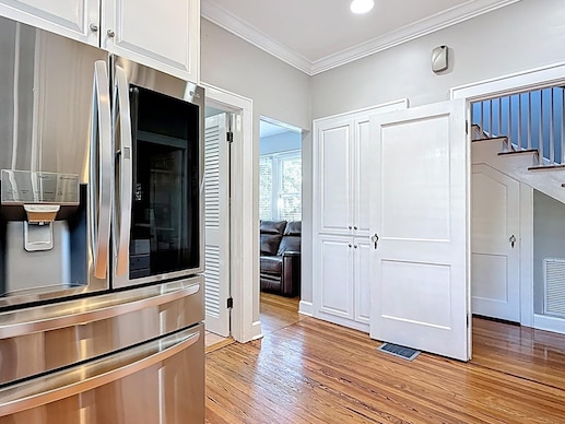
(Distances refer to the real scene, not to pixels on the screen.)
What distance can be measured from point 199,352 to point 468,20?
3.10 metres

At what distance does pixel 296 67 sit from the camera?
12.4 feet

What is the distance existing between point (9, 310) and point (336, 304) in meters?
2.98

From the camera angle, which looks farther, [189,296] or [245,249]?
[245,249]

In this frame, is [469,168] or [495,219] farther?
[495,219]

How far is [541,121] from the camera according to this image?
3.69 metres

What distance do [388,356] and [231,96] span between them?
8.24 feet

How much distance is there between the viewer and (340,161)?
3697 millimetres

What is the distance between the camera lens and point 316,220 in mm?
3884

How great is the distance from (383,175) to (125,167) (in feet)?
7.73

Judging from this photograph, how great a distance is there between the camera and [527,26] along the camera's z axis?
8.37ft

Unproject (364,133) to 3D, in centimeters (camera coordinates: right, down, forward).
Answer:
(81, -76, 350)

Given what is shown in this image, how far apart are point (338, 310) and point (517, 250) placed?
199 cm

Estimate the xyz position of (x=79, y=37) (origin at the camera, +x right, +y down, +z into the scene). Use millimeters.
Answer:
(-771, -661, 1421)

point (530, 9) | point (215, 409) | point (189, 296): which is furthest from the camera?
point (530, 9)

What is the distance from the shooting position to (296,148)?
21.2 feet

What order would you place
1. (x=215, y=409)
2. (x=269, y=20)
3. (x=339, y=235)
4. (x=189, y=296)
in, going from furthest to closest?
(x=339, y=235) > (x=269, y=20) > (x=215, y=409) > (x=189, y=296)

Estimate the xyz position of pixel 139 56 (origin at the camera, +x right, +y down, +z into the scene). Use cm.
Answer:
(-62, -68, 161)

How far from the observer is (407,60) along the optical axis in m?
3.20

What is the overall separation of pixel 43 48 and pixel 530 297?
4311mm

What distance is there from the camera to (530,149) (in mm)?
3646

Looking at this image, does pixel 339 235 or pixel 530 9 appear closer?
pixel 530 9

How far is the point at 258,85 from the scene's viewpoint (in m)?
3.34
